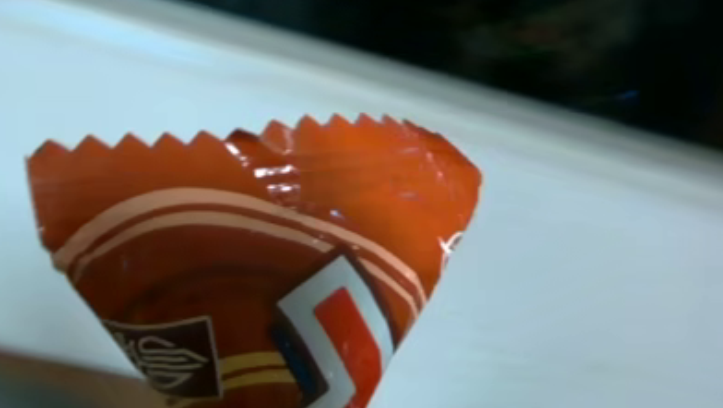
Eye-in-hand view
Calculate the distance from the spot at pixel (x=391, y=298) to the spot at pixel (x=445, y=56). Answer in a sentence. The real-world distance between the spot at pixel (x=391, y=298) and the spot at pixel (x=445, y=56) is approximately 674 mm.
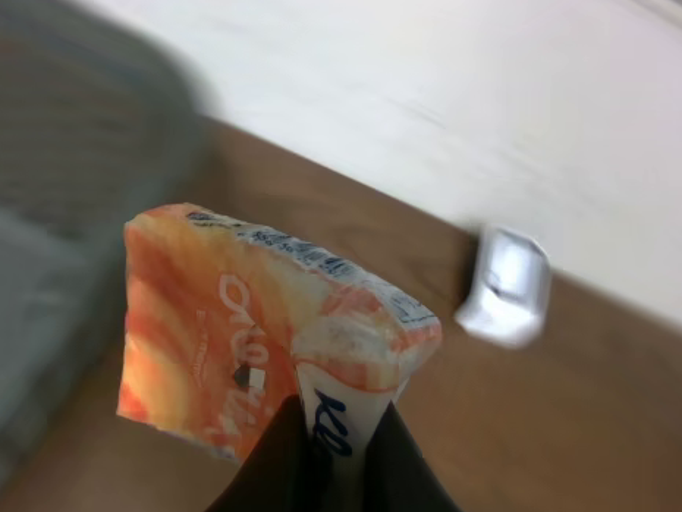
Calculate the distance from the spot at pixel (x=245, y=185) to the spot at pixel (x=423, y=338). Answer in a sentence. The real-world distance between the spot at pixel (x=245, y=185) and the spot at pixel (x=423, y=338) is approximately 547 mm.
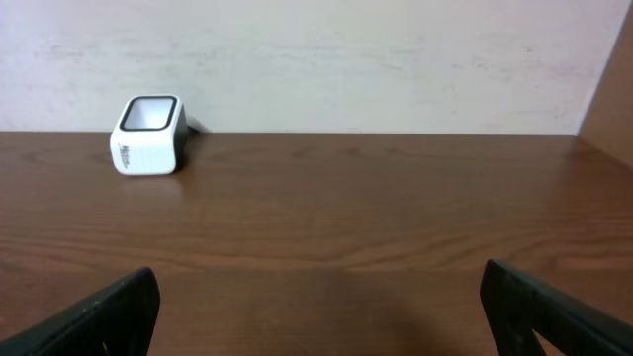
Calculate the distance from the spot at pixel (x=186, y=36) to the spot at pixel (x=92, y=208). Answer in a sentence. The real-world distance between the spot at pixel (x=186, y=36) and the spot at pixel (x=92, y=208) is approximately 298 mm.
